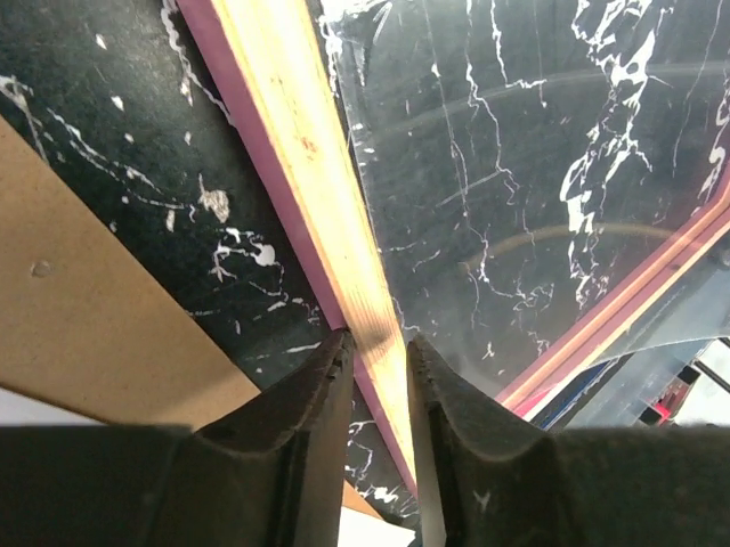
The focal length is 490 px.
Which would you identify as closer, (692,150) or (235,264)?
(235,264)

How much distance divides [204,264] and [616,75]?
173 mm

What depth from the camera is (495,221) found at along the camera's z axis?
0.638ft

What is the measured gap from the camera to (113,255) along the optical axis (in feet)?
0.34

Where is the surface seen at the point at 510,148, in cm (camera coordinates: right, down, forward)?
(5.2, -4.5, 17.5)

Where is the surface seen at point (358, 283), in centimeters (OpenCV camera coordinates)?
(-0.2, 0.3, 13.9)

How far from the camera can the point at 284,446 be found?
63 millimetres

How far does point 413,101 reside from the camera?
13.6 centimetres

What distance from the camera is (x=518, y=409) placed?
31.6cm

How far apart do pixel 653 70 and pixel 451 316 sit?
13.8 cm

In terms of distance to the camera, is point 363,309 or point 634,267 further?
point 634,267

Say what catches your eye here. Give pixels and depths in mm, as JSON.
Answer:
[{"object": "board", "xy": [47, 262], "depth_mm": 97}]

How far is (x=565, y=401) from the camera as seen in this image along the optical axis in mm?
416

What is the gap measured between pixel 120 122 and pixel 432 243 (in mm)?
110

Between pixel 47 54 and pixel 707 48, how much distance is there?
27.0 cm

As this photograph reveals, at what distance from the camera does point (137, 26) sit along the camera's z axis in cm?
8.9

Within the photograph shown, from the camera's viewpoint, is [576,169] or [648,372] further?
[648,372]

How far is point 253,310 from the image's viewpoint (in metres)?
0.14
